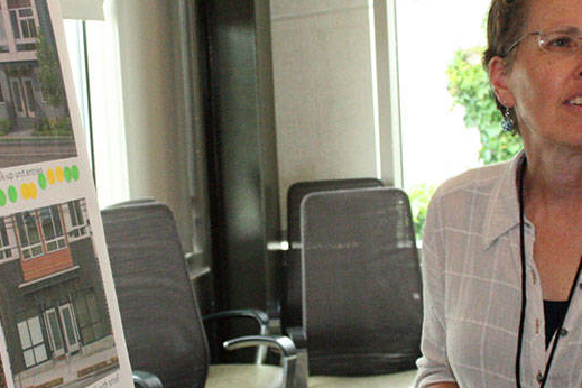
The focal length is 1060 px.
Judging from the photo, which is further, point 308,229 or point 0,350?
point 308,229

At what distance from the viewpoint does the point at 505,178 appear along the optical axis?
181 cm

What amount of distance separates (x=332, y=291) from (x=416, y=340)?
383 millimetres

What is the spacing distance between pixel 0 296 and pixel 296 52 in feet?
11.2

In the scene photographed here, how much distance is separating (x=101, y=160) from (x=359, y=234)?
3.47 feet

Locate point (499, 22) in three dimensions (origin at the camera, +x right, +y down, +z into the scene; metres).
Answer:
(0.37, -0.30, 1.89)

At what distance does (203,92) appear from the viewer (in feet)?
15.7

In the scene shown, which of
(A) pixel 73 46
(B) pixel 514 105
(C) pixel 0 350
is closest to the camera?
(C) pixel 0 350

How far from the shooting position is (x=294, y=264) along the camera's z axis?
4452mm

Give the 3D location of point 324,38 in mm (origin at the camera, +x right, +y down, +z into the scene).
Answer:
(153, -699, 4830)

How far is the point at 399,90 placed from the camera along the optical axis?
16.3 feet

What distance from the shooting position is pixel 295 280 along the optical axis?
445 cm

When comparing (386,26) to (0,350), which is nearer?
(0,350)

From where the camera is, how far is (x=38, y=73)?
1.78m

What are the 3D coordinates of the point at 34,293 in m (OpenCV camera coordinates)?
(-0.40, 0.16, 1.66)

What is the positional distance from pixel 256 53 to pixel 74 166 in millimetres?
2894

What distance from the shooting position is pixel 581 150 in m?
1.74

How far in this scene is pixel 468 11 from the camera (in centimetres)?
700

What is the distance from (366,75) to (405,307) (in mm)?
1223

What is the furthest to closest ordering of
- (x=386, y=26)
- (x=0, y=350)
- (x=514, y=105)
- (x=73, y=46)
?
1. (x=386, y=26)
2. (x=73, y=46)
3. (x=514, y=105)
4. (x=0, y=350)

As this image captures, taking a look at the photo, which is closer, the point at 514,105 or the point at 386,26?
the point at 514,105

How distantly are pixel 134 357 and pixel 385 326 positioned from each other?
1.06 meters

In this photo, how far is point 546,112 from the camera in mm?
1764
